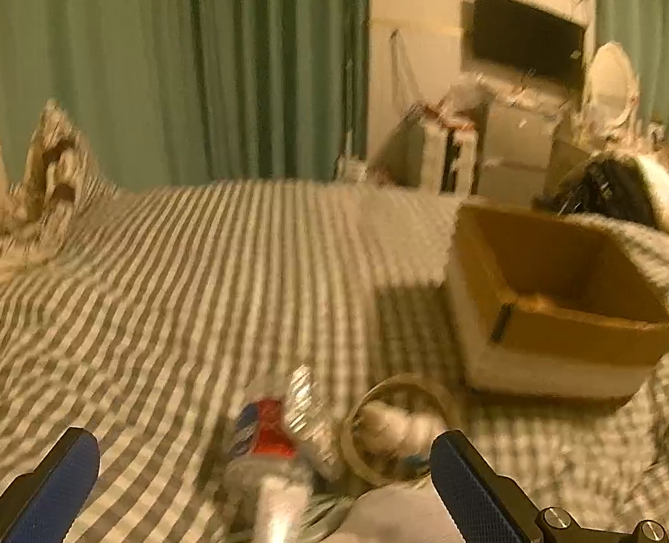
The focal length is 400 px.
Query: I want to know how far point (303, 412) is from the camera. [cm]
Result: 25.3cm.
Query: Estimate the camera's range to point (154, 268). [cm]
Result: 48.6cm.
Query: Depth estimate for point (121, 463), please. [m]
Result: 0.215m.
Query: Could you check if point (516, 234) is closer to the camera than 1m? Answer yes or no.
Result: Yes.
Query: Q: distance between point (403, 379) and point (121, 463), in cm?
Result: 21.4cm.
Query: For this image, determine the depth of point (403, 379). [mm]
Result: 301mm.
